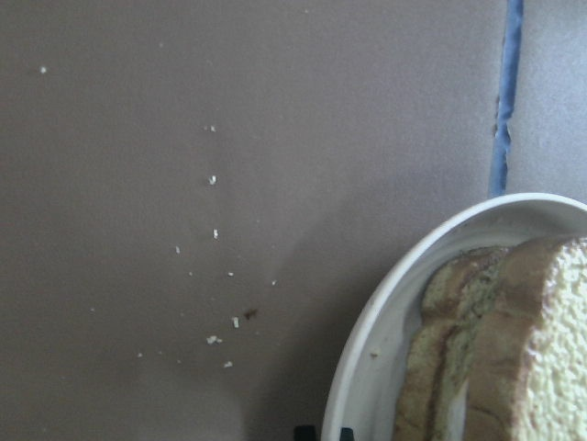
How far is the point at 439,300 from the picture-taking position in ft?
0.555

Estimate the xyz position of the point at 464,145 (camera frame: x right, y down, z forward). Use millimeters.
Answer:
(74, -34, 185)

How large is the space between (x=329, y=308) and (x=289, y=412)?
0.042 m

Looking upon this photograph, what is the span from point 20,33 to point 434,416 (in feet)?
0.599

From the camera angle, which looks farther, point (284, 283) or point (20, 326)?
point (284, 283)

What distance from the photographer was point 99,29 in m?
0.137

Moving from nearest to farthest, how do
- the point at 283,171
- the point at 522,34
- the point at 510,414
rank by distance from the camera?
the point at 510,414
the point at 283,171
the point at 522,34

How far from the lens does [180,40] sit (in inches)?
5.73

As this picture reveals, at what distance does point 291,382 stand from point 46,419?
0.082 metres

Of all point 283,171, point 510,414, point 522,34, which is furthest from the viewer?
point 522,34

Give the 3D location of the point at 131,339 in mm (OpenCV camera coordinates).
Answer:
(-54, 39, 143)

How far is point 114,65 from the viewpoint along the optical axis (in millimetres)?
139

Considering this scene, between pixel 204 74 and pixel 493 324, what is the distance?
5.13 inches

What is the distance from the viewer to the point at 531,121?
197 millimetres

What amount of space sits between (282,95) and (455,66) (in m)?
0.080

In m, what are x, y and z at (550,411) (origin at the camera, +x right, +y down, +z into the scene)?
(0.079, 0.058, 0.130)

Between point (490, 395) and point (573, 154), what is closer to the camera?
point (490, 395)

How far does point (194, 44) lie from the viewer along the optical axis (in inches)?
5.79

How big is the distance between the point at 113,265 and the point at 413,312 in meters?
0.116

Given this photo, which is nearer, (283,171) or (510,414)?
(510,414)

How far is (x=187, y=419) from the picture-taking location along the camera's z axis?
0.491 feet

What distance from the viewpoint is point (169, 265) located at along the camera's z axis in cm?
14.6

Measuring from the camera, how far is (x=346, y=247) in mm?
168
